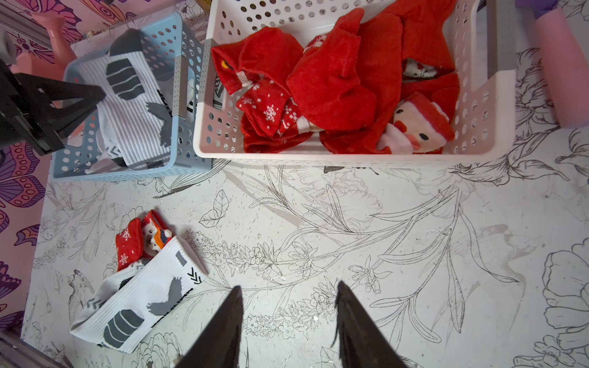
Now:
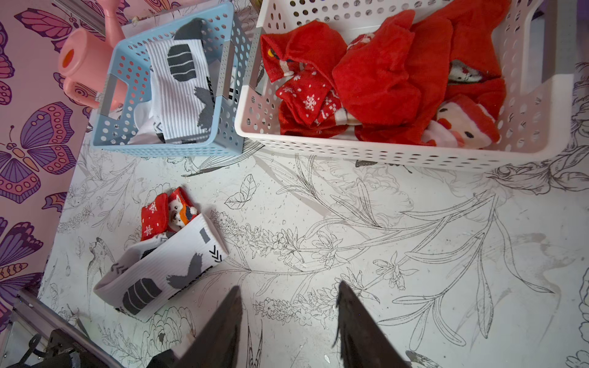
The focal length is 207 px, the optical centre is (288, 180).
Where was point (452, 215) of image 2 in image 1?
[420, 214]
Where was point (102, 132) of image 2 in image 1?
[62, 162]
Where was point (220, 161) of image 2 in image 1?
[190, 178]
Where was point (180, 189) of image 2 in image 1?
[153, 212]
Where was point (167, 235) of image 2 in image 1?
[143, 263]
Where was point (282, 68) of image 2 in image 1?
[239, 78]
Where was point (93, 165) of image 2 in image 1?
[62, 194]
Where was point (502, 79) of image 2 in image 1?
[456, 73]
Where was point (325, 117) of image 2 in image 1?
[286, 127]
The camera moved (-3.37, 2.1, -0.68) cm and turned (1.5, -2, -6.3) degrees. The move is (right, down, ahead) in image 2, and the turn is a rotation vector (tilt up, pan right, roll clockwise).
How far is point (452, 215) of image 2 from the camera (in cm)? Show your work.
In image 1: (420, 214)
Lens distortion: small
Corrected for the turn = (420, 214) rotated by (-1.5, 2, 6.3) degrees = (426, 236)
Disparity in x = 426 - 452 = -26 px
Pixels from centre = 426 - 288 = 138 px
Depth = (focal length * move right - pixels from centre * move ahead) / disparity = (207 * (-3.37) - 138 * (-0.68)) / (-26) = (-697.59 - (-93.84)) / (-26) = -603.75 / (-26) = 23.2 cm
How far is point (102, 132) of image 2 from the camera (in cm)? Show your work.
In image 1: (62, 162)
Lens distortion: small
Corrected for the turn = (62, 162) rotated by (-1.5, 2, 6.3) degrees = (81, 145)
Disparity in x = 81 - 102 = -21 px
Pixels from centre = 81 - 288 = -207 px
Depth = (focal length * move right - pixels from centre * move ahead) / disparity = (207 * (-3.37) - (-207) * (-0.68)) / (-21) = (-697.59 - 140.76) / (-21) = -838.35 / (-21) = 39.9 cm
